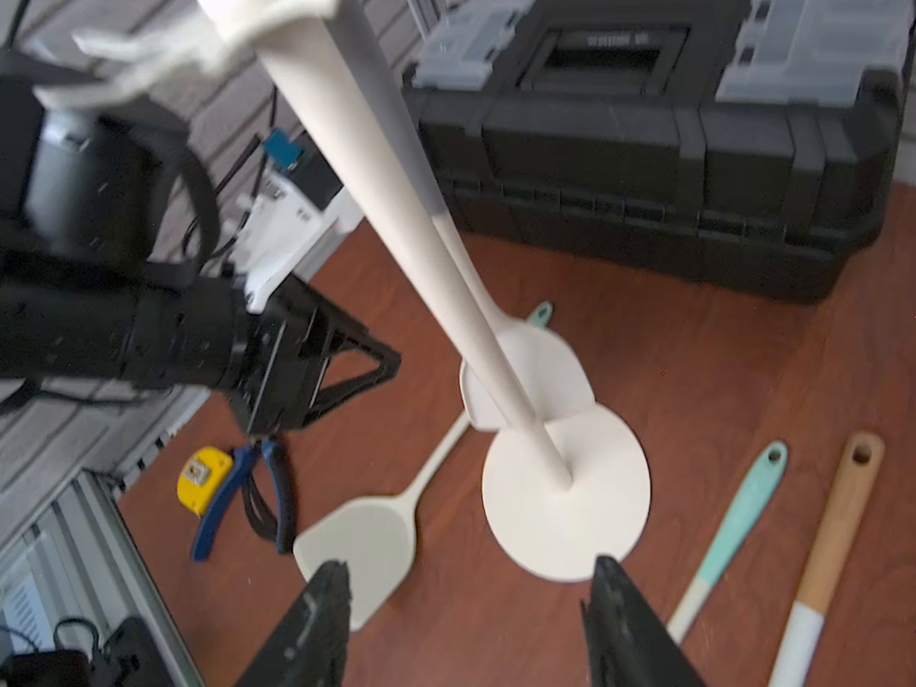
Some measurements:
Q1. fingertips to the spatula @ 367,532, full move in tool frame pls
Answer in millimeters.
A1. In the gripper's own frame, the offset from the fingertips to the spatula @ 367,532 is 93 millimeters left, 284 millimeters down and 254 millimeters forward.

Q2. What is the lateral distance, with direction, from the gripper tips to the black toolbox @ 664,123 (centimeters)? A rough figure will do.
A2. The left/right displacement of the black toolbox @ 664,123 relative to the tool tip is 13 centimeters right.

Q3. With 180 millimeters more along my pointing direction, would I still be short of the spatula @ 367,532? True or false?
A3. true

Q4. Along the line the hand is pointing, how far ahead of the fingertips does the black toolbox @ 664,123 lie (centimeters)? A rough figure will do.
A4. Looking down the gripper's axis, the fingertips are behind the black toolbox @ 664,123 by 31 centimeters.

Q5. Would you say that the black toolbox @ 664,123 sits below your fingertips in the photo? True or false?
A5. False.

